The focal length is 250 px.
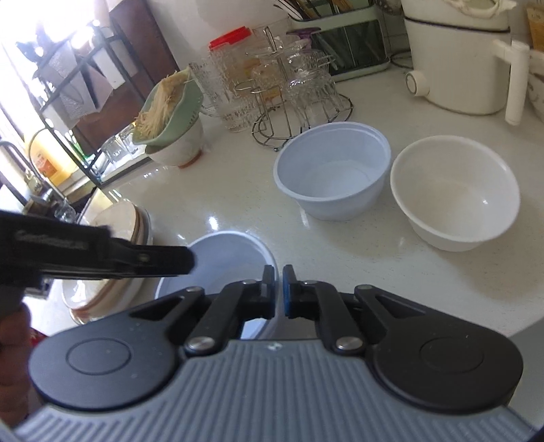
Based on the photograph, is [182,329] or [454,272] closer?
[182,329]

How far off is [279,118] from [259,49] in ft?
0.412

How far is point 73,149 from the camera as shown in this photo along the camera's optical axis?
1.794 feet

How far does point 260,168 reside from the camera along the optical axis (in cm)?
34.6

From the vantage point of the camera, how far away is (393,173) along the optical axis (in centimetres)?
19.1

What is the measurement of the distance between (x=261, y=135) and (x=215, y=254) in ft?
0.866

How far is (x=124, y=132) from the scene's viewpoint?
1.739 ft

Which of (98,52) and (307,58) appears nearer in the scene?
(307,58)

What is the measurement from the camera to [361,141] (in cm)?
25.8

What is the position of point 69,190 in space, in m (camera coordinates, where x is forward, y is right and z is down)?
(0.773, -0.847, -0.075)

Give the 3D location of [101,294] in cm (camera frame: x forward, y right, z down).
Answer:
(22.3, -19.8, 9.8)

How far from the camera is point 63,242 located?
7.7cm

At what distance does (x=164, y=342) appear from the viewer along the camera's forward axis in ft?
0.171

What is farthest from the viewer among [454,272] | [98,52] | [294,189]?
[98,52]

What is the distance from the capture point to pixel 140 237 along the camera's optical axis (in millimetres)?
274

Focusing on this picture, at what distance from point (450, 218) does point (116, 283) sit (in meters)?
0.355

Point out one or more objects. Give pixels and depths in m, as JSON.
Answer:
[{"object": "plain white bowl", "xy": [455, 190], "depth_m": 0.205}, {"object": "cream cooker", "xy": [455, 58], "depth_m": 0.212}, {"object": "speckled white counter", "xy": [340, 245], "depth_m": 0.224}]

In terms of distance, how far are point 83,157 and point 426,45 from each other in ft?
2.739
